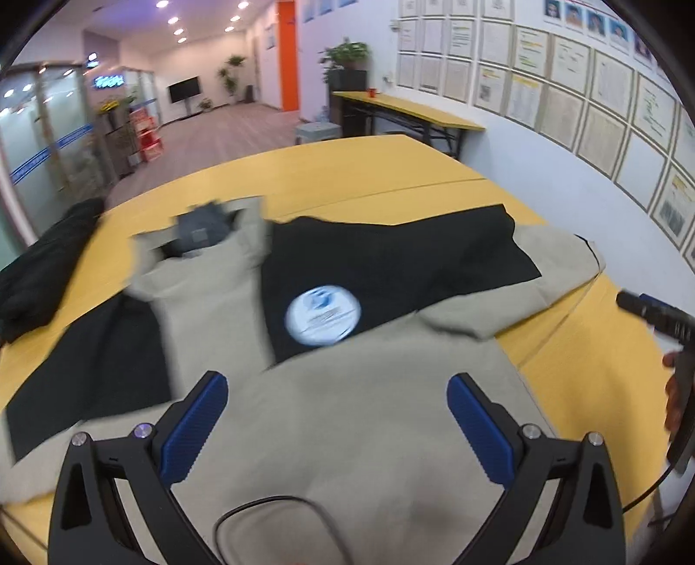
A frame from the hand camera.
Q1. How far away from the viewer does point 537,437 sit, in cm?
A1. 5.8 cm

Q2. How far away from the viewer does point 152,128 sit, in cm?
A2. 278.6 cm

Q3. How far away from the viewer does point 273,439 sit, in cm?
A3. 19.8 cm

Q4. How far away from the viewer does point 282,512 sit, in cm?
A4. 15.8 cm

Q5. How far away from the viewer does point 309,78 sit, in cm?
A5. 272.8 cm

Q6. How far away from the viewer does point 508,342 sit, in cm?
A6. 27.8 cm

